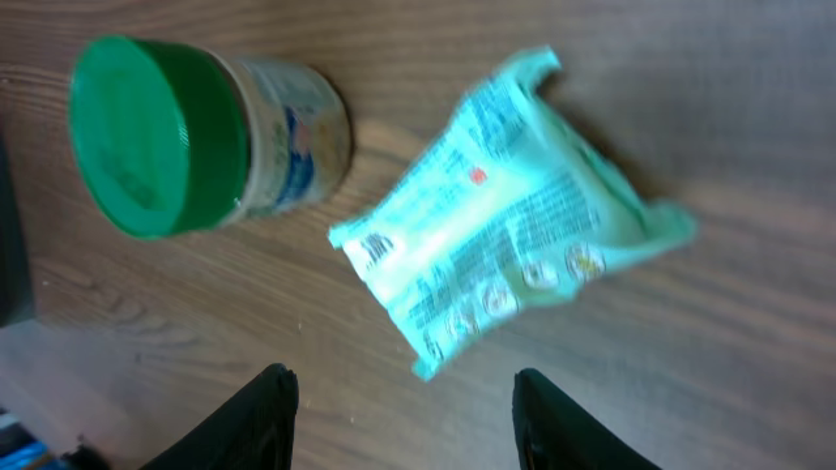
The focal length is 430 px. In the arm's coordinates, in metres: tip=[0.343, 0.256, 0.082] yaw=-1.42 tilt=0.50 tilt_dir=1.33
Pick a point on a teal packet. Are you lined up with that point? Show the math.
Teal packet: pixel (512, 217)
Where the gripper would land: (496, 294)
Gap right in the image ≈ 0.004 m
Gap up in the image ≈ 0.029 m
Image right, in the arm's axes = (cos(yaw), sin(yaw)) = (cos(-1.42), sin(-1.42)) = (0.150, -0.989)
Image up, in the arm's axes = (-sin(yaw), cos(yaw)) = (0.989, 0.150)
Move = gap right × image right + gap up × image up = 0.004 × (0.150, -0.989) + 0.029 × (0.989, 0.150) = (0.029, 0.000) m
Target = tip + move = (0.343, 0.256) + (0.029, 0.000) = (0.372, 0.256) m
Length of the move = √(0.029² + 0.000²) = 0.029 m
Lined up (within 0.02 m)? 0.029 ≥ 0.02, so no
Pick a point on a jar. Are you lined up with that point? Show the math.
Jar: pixel (210, 135)
Where the gripper would land: (496, 294)
Gap right in the image ≈ -0.082 m
Gap up in the image ≈ 0.054 m
Image right, in the arm's axes = (cos(yaw), sin(yaw)) = (cos(-1.42), sin(-1.42)) = (0.150, -0.989)
Image up, in the arm's axes = (-sin(yaw), cos(yaw)) = (0.989, 0.150)
Move = gap right × image right + gap up × image up = -0.082 × (0.150, -0.989) + 0.054 × (0.989, 0.150) = (0.041, 0.089) m
Target = tip + move = (0.343, 0.256) + (0.041, 0.089) = (0.384, 0.345) m
Length of the move = √(0.041² + 0.089²) = 0.098 m
Lined up (within 0.02 m)? 0.098 ≥ 0.02, so no
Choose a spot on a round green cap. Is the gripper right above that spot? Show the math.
Round green cap: pixel (158, 128)
Where the gripper would land: (496, 294)
Gap right in the image ≈ -0.095 m
Gap up in the image ≈ 0.056 m
Image right, in the arm's axes = (cos(yaw), sin(yaw)) = (cos(-1.42), sin(-1.42)) = (0.150, -0.989)
Image up, in the arm's axes = (-sin(yaw), cos(yaw)) = (0.989, 0.150)
Move = gap right × image right + gap up × image up = -0.095 × (0.150, -0.989) + 0.056 × (0.989, 0.150) = (0.041, 0.102) m
Target = tip + move = (0.343, 0.256) + (0.041, 0.102) = (0.384, 0.358) m
Length of the move = √(0.041² + 0.102²) = 0.110 m
Lined up (within 0.02 m)? 0.110 ≥ 0.02, so no
